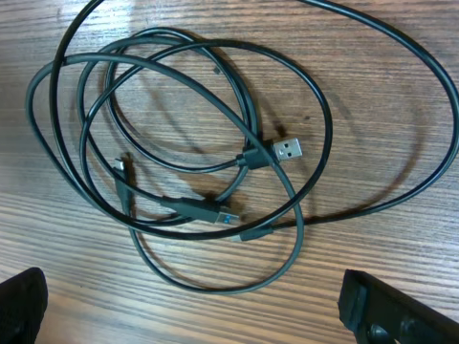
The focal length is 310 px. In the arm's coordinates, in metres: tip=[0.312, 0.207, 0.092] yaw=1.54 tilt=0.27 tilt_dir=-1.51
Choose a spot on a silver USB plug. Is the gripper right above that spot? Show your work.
Silver USB plug: at (287, 151)
Going straight down, the gripper lands at: (243, 163)
Error right in the image ≈ 0.024 m
Error up in the image ≈ 0.010 m
Image right, in the arm's axes = (cos(yaw), sin(yaw)) = (cos(1.54), sin(1.54)) = (0.031, 1.000)
Image up, in the arm's axes = (-sin(yaw), cos(yaw)) = (-1.000, 0.031)
Move = error right * image right + error up * image up = 0.024 * (0.031, 1.000) + 0.010 * (-1.000, 0.031) = (-0.009, 0.024) m
New position = tip + move = (0.312, 0.207) + (-0.009, 0.024) = (0.303, 0.231) m
Distance to move = sqrt((-0.009)^2 + 0.024^2) = 0.026 m
Lined up (within 0.02 m)? 0.026 >= 0.02, so no
